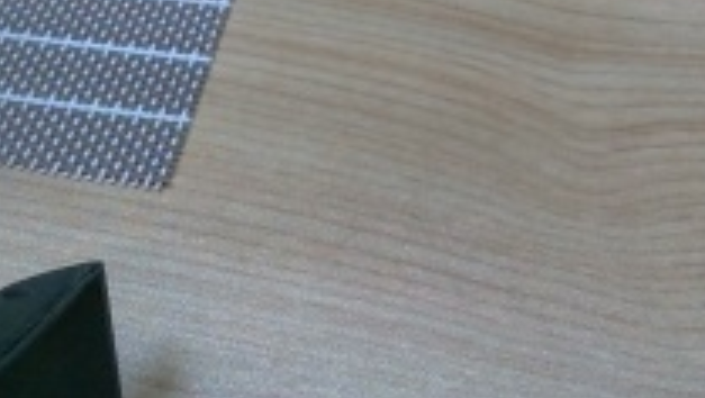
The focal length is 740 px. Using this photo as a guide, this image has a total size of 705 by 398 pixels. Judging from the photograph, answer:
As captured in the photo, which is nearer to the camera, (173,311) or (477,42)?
(173,311)

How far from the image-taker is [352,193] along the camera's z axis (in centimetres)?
11.3

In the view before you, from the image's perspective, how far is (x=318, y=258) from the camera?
108mm

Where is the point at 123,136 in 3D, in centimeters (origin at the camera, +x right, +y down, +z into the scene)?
(-3.6, -1.0, 12.1)

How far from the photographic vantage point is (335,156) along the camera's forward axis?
11.7 cm

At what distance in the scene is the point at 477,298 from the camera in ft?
0.34

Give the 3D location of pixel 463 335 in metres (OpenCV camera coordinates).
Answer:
(0.016, 0.019, 0.101)

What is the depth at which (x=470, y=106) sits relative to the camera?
0.395ft

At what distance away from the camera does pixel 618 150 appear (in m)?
0.12

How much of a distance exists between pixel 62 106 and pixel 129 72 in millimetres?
12

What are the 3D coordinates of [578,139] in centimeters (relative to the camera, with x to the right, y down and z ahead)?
(3.6, -0.9, 11.6)

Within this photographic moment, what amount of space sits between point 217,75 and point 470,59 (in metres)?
0.04

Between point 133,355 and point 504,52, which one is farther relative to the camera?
point 504,52

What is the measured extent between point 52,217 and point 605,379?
0.278 feet

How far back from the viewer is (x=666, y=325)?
0.10 metres

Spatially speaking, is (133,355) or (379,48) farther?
(379,48)

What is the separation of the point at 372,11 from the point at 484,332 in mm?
62

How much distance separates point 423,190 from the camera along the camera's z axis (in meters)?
0.11

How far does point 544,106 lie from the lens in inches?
4.71

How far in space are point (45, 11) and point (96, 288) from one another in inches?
2.98
